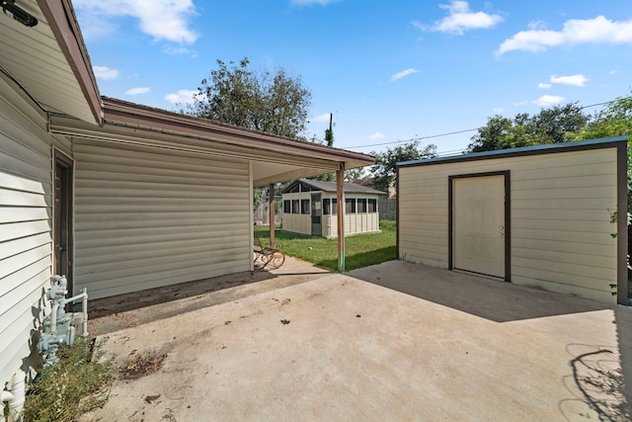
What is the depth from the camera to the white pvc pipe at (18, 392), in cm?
149.4
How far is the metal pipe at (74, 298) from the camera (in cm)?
260.5
